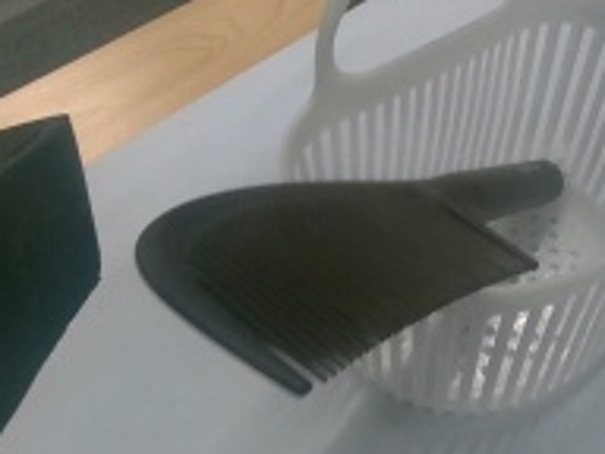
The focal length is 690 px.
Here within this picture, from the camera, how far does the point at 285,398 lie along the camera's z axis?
24.5cm

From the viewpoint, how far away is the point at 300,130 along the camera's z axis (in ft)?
0.64

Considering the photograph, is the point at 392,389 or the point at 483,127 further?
the point at 483,127

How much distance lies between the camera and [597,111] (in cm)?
24.7

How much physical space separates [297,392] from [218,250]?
3.6 cm

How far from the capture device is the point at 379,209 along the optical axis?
0.17 meters

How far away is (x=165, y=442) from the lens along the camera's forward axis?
240 millimetres

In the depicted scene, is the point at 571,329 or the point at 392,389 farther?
the point at 392,389

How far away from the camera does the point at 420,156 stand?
24.7cm

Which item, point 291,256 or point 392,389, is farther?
point 392,389

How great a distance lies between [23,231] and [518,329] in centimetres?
13.4

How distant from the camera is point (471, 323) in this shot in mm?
169

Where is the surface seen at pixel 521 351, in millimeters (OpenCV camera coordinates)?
(61, 35, 185)

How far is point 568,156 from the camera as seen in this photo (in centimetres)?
26.9

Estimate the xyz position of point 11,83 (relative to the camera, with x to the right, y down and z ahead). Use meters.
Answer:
(-0.539, -0.270, 1.346)

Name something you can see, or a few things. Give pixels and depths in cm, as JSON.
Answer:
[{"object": "basket", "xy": [603, 111], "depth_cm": 24.5}]

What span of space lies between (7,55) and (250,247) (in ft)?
4.69
